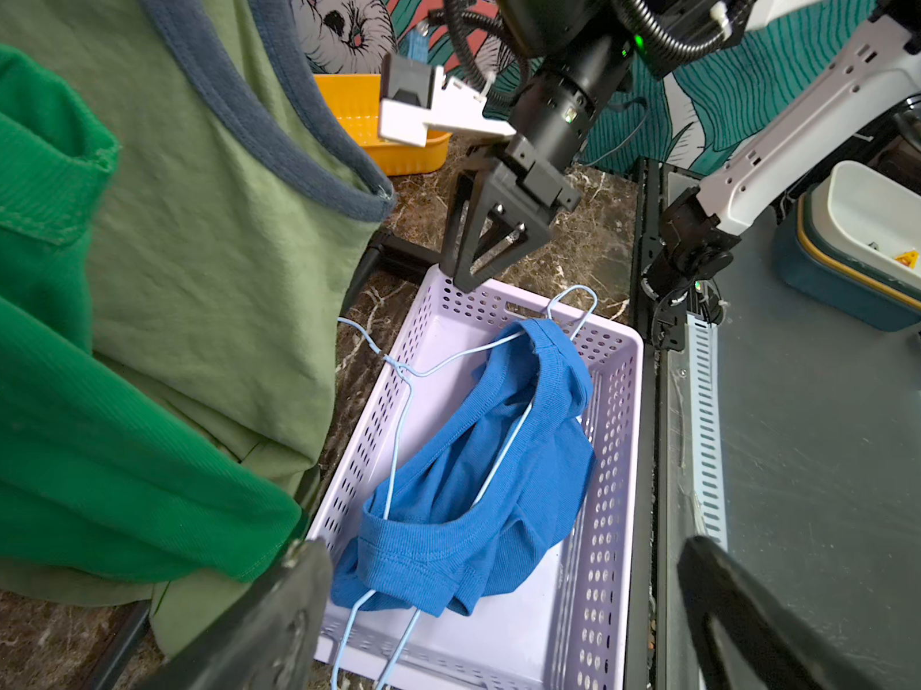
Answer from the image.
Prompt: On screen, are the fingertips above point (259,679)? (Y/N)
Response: Y.

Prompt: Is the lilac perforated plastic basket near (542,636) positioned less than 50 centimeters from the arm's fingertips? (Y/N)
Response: Y.

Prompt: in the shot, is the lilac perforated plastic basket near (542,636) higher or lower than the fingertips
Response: Lower.

